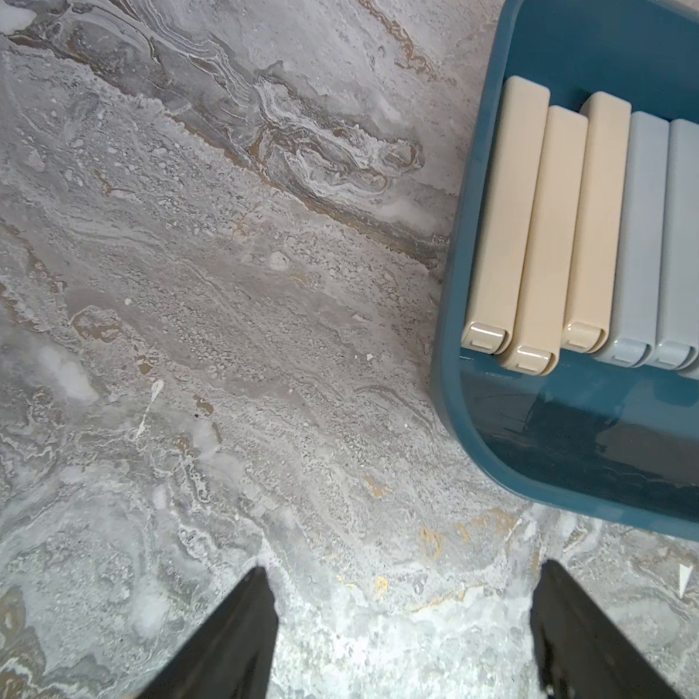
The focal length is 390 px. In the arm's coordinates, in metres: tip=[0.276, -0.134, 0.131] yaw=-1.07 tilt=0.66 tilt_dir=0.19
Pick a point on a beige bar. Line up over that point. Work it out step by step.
Beige bar: pixel (514, 165)
Where the gripper would land: (355, 490)
Gap right in the picture ≈ 0.076 m
Gap up in the picture ≈ 0.160 m
Picture right, in the arm's axes = (cos(yaw), sin(yaw)) = (cos(-1.07), sin(-1.07)) = (0.480, -0.877)
Picture up, in the arm's axes = (-sin(yaw), cos(yaw)) = (0.877, 0.480)
Move = gap right × picture right + gap up × picture up = 0.076 × (0.480, -0.877) + 0.160 × (0.877, 0.480) = (0.177, 0.010) m
Goal = tip + move = (0.276, -0.134) + (0.177, 0.010) = (0.453, -0.124) m
Length of the move = √(0.177² + 0.010²) = 0.177 m
Already lined up (within 0.02 m)? 0.177 ≥ 0.02, so no
